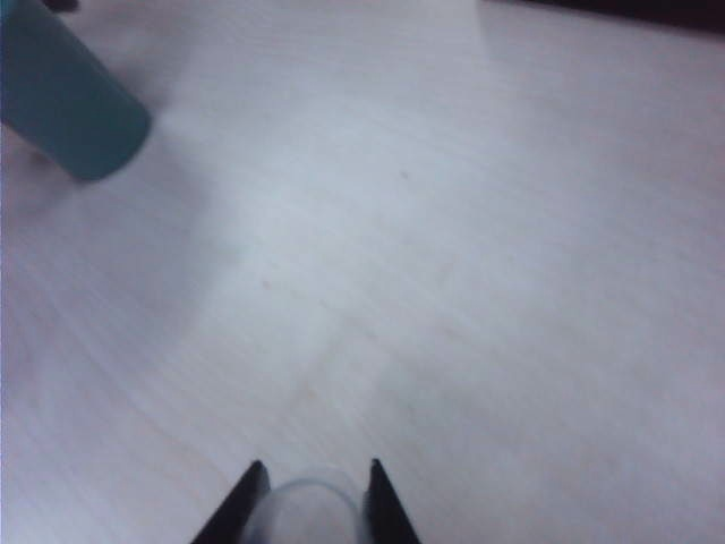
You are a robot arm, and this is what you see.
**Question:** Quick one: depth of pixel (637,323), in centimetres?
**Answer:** about 13.6 cm

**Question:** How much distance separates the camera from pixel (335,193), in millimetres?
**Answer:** about 188 mm

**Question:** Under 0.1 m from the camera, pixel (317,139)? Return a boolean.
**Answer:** false

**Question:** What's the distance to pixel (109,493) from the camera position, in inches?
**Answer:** about 6.5 in

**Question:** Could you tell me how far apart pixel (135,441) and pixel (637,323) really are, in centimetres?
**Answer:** about 15.7 cm

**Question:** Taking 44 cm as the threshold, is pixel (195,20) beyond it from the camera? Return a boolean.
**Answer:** false

